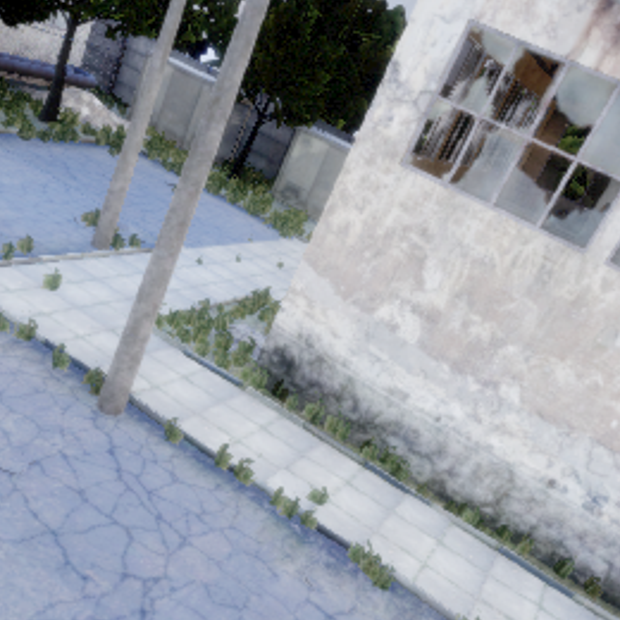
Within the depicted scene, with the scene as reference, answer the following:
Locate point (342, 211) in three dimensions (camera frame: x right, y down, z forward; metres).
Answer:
(0.56, -1.85, 15.69)

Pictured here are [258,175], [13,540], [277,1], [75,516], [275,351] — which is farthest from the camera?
[258,175]

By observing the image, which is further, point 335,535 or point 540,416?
point 540,416

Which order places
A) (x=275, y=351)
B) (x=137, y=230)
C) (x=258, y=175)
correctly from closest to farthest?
1. (x=275, y=351)
2. (x=137, y=230)
3. (x=258, y=175)

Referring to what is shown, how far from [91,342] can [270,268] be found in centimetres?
1135

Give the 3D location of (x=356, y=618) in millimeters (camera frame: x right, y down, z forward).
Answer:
(658, 4502, 10658)

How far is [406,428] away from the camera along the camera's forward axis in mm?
15655

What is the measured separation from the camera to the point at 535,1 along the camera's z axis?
1404 cm

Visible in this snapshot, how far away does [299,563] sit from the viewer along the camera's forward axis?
37.2 ft

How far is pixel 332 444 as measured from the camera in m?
15.6

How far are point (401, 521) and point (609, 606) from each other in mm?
4310

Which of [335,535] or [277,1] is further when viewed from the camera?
[277,1]

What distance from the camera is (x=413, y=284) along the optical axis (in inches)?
602

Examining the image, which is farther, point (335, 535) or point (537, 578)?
point (537, 578)

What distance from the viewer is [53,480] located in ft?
34.7

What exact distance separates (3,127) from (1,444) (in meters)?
20.4

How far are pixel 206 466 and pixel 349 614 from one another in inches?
141

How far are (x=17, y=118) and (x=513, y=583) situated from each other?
24.5 metres

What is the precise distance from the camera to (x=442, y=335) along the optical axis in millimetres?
15187

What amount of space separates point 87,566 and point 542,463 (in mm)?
9059

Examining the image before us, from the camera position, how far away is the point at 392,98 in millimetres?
15102

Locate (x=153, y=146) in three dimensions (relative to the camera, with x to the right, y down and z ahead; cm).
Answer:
(-715, -709, 3499)

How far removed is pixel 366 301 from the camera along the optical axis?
618 inches
